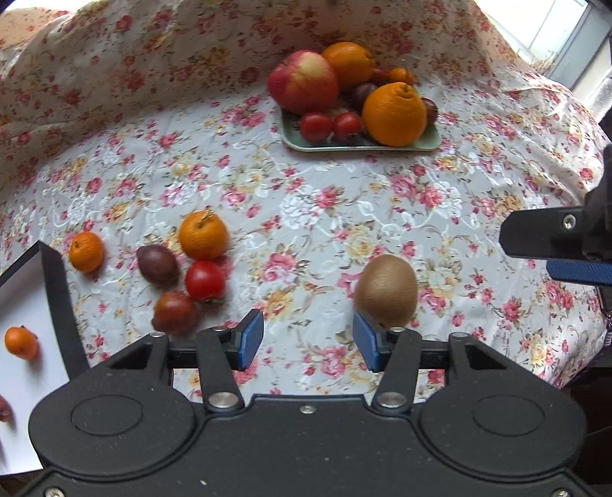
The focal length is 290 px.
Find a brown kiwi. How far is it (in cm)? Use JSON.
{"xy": [386, 290], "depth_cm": 19.9}
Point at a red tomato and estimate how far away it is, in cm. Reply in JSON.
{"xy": [204, 280], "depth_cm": 21.0}
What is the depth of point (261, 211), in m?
0.262
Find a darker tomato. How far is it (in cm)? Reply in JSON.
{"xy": [174, 312], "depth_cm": 19.8}
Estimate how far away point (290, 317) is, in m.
0.228
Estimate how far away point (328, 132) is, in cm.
27.8
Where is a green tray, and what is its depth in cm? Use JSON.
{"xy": [430, 142], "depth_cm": 29.7}
